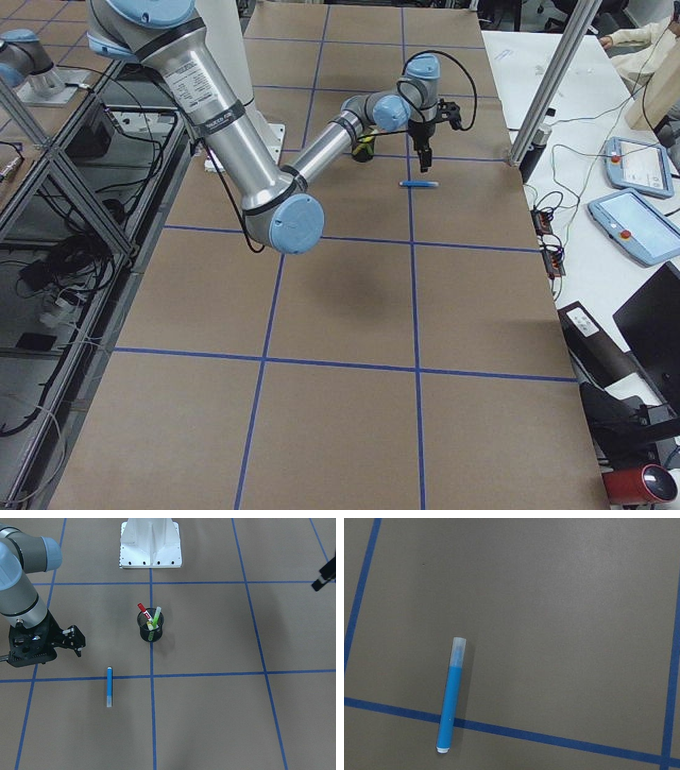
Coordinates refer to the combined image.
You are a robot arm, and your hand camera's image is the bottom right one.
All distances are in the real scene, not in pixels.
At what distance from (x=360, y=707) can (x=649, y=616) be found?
0.368 meters

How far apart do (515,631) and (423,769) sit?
0.640 ft

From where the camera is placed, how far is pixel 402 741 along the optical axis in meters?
0.335

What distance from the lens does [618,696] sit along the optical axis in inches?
13.34

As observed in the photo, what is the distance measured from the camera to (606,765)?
0.329 meters

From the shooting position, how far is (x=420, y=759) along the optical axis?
0.333 m

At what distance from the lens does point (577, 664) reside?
34.4 cm

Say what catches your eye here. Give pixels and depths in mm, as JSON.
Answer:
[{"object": "blue pen", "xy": [450, 695], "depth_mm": 330}]

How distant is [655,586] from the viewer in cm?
35.4

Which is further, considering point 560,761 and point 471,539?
point 471,539

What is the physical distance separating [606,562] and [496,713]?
23.2cm

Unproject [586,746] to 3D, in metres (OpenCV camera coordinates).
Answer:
(0.085, 0.118, 0.332)

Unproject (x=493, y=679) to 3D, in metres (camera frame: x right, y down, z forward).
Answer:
(-0.022, 0.043, 0.343)

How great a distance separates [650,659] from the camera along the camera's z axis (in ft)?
1.126

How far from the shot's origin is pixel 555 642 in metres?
0.348

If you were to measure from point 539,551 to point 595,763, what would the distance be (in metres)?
0.266

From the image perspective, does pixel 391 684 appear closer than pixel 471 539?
Yes
